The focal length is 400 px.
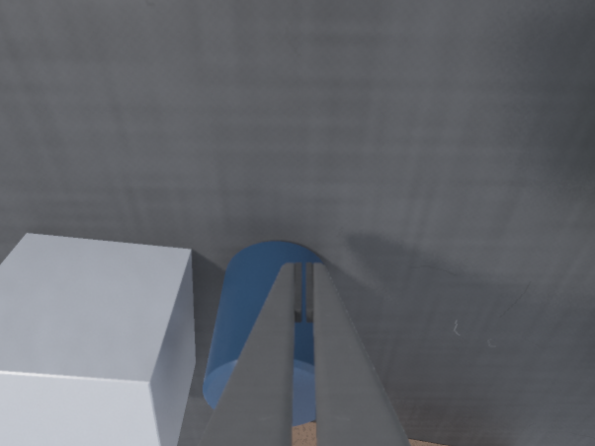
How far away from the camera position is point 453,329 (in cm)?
17.6

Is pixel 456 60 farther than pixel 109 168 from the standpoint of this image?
No

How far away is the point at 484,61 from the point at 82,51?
0.344 feet

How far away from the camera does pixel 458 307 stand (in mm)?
167

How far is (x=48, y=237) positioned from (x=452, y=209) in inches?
5.51

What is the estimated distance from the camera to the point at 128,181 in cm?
12.9

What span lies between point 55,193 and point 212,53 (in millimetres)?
72

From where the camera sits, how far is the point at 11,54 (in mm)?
105

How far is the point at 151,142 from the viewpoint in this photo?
120mm

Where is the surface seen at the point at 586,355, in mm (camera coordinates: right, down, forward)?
(135, 62, 188)

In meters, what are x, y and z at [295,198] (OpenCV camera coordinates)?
(-0.001, -0.008, 0.133)

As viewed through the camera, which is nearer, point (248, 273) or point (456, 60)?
point (456, 60)

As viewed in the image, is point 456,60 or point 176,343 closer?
point 456,60

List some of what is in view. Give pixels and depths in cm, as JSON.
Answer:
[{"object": "block", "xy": [86, 349], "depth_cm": 11.1}]

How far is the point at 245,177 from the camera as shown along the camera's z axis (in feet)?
0.419

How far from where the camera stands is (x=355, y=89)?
4.33 inches

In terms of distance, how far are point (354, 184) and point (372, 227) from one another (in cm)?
2.0

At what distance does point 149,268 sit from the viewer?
0.448 ft
